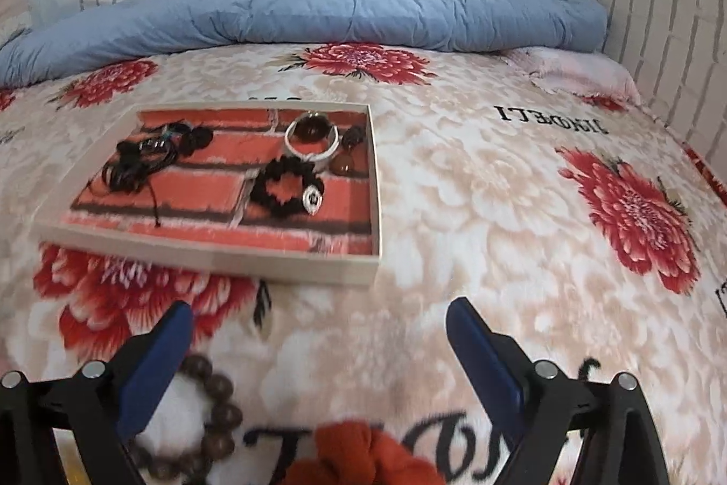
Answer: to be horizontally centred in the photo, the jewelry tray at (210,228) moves right.
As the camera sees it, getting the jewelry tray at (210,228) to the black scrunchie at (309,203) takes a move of 3.4 in to the right, 0.8 in up and 0.4 in forward.
